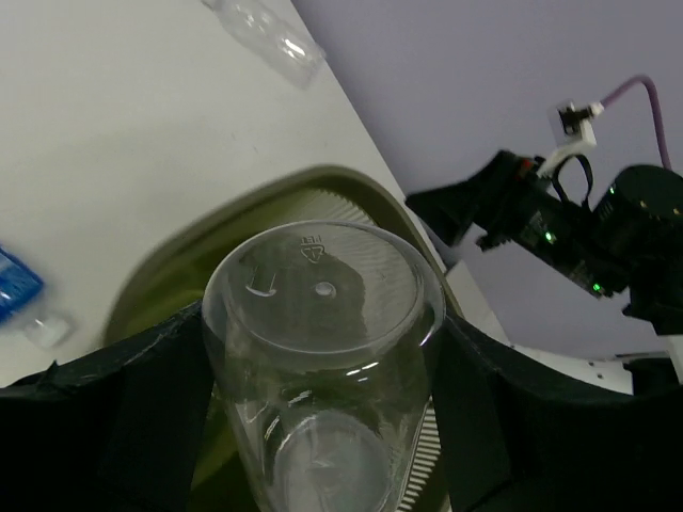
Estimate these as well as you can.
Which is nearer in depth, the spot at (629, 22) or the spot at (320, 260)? The nearer to the camera, of the spot at (629, 22) and the spot at (320, 260), is the spot at (320, 260).
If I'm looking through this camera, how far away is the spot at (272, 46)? In camera coordinates, the spot at (272, 46) has a depth of 72.1 centimetres.
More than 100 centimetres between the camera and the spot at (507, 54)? nope
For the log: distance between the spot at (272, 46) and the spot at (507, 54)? The direct distance between the spot at (272, 46) and the spot at (507, 54) works out to 39.0 centimetres.
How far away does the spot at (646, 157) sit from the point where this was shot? The spot at (646, 157) is at a depth of 61.6 centimetres.
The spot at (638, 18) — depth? Along the camera's viewing axis, the spot at (638, 18) is 55.1 centimetres out.
